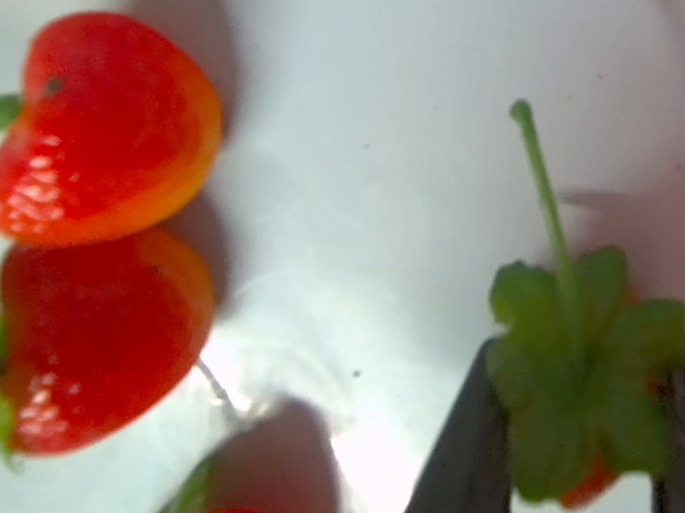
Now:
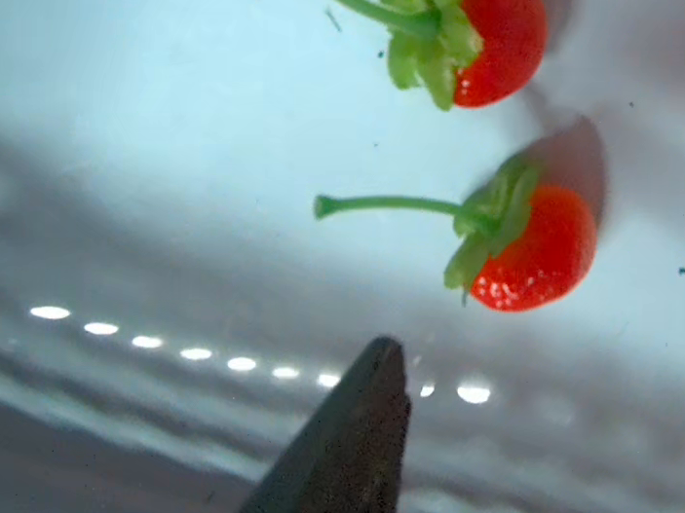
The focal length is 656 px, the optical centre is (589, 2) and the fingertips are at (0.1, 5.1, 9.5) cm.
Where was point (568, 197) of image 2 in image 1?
out of view
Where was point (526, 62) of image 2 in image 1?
[173, 358]
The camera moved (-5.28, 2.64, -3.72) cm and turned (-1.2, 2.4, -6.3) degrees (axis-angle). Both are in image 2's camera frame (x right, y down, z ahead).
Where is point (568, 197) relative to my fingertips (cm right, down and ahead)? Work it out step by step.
In image 1: out of view, so can't triangulate
Depth ≈ 13.0 cm
Right of the camera ≈ -0.4 cm
Down from the camera ≈ 3.6 cm
Offset = (right, down, depth) − fingertips = (-0.4, 3.6, 13.0) − (0.1, 5.1, 9.5) = (-0.5, -1.5, 3.5) cm
Is that point where the fingertips would close? no
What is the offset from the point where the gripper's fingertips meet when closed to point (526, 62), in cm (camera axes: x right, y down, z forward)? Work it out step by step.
In image 1: (173, 358)
Lens distortion: small
With the camera's turn undone = (173, 358) rotated by (1.2, -2.4, 6.3) degrees = (101, 301)
Disparity in x = 101 − 526 = -425 px
Pixels from centre = 101 − 589 = -488 px
Depth = (focal length × move right − pixels from centre × move ahead) / disparity = (656 × (-5.28) − (-488) × (-3.72)) / (-425) = (-3463.68 − 1815.36) / (-425) = -5279.04 / (-425) = 12.4 cm
Right of the camera = (x − centre x) × depth / focal length = (526 − 589) × 12.4 / 656 = -1.2 cm
Down from the camera = (y − centre y) × depth / focal length = (62 − 2) × 12.4 / 656 = 1.1 cm
Offset = (right, down, depth) − fingertips = (-1.2, 1.1, 12.4) − (0.1, 5.1, 9.5) = (-1.3, -4.0, 2.9) cm
Is that point where the fingertips would close? no
